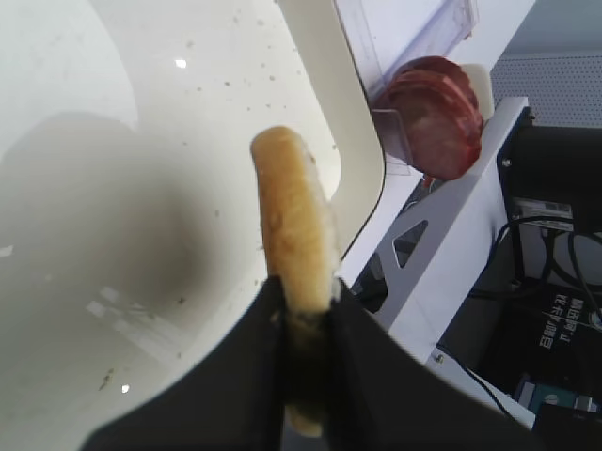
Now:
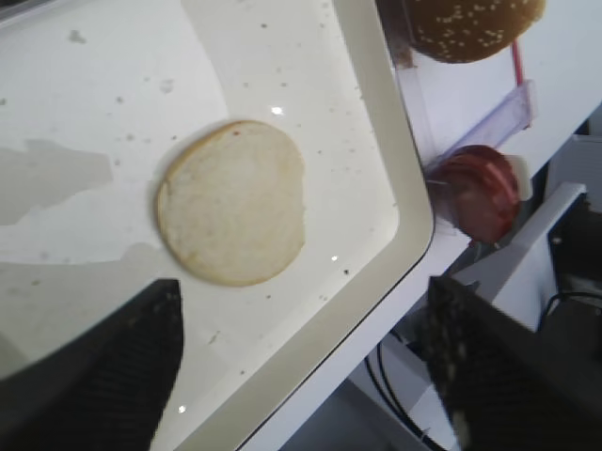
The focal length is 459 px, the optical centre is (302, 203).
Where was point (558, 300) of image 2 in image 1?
[508, 228]
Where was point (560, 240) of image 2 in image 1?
[509, 162]
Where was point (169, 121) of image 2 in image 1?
out of view
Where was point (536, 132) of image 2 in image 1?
[478, 42]
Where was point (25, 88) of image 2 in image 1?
out of view
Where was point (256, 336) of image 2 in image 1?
[174, 352]
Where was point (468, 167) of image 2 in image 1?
[423, 86]
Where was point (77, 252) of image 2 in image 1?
out of view
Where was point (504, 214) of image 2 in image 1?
[471, 140]
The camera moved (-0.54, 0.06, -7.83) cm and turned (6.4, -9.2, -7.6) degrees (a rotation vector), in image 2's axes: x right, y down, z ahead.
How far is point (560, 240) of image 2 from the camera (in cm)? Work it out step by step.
In image 1: (509, 162)
Lens distortion: small
Without the rotation = (509, 162) rotated by (-6.4, 9.2, 7.6) degrees = (606, 247)
Disparity in x = 606 - 560 = 46 px
Pixels from centre = 606 - 302 = 304 px
Depth = (focal length · move right - pixels from centre · move ahead) / disparity = (459 · (-0.54) - 304 · (-7.83)) / 46 = (-247.86 - (-2380.32)) / 46 = 2132.46 / 46 = 46.4 cm
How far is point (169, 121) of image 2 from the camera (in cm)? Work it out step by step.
In image 1: out of view, so can't triangulate
Depth by eye ≈ 21.8 cm
